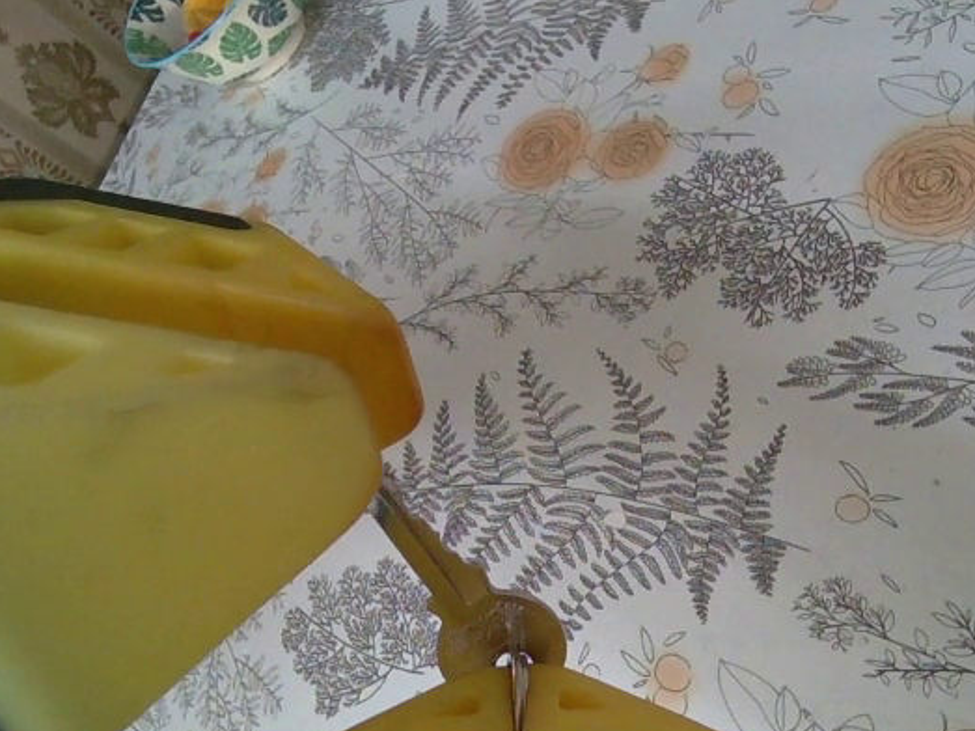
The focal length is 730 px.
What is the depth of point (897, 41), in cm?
23.7
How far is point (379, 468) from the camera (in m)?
0.072
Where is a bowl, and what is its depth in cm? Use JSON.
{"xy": [254, 38], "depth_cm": 38.8}
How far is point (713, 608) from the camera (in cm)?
20.5
